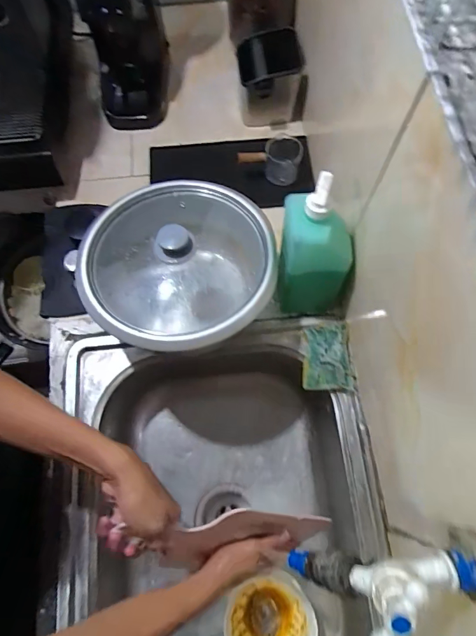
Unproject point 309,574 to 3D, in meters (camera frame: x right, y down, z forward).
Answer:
(0.065, 0.233, 0.365)

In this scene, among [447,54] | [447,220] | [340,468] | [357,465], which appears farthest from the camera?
[340,468]

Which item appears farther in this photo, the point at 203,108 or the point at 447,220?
the point at 203,108

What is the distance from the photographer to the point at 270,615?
0.624 meters

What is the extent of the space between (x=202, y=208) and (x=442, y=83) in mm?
355

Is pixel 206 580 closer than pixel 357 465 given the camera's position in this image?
Yes

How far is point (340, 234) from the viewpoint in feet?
1.651

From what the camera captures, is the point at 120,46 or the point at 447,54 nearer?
the point at 447,54

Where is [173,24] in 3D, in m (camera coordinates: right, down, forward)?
(-0.147, -0.667, 0.916)

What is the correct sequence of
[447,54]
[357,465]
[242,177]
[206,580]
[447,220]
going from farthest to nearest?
[242,177] → [357,465] → [447,220] → [206,580] → [447,54]

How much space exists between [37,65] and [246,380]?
63.0cm

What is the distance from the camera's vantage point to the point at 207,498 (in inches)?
27.20

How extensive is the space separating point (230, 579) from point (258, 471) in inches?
9.06

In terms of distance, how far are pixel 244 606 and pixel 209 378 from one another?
14.13 inches

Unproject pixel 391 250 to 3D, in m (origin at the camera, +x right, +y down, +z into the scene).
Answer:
(0.217, -0.096, 0.570)

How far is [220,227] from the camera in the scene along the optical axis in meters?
0.640

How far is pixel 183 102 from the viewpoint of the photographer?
81.3cm

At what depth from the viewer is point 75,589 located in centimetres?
50.8

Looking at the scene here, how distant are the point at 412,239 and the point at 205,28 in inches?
27.90

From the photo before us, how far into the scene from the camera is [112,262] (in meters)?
0.629

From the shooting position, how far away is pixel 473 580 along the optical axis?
1.021 feet

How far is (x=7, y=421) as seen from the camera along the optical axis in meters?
0.396

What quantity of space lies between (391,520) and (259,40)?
0.792 meters
